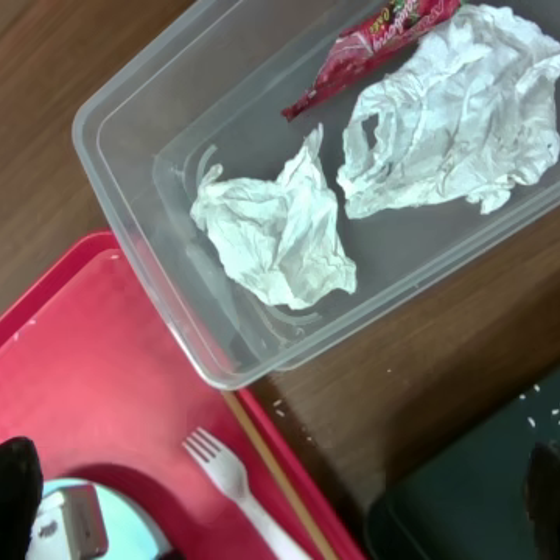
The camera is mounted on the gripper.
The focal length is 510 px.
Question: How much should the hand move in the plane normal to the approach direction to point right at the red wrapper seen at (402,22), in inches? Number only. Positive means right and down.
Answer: 2.8, -3.4

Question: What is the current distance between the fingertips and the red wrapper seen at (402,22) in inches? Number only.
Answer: 11.7

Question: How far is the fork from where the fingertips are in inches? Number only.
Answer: 11.3

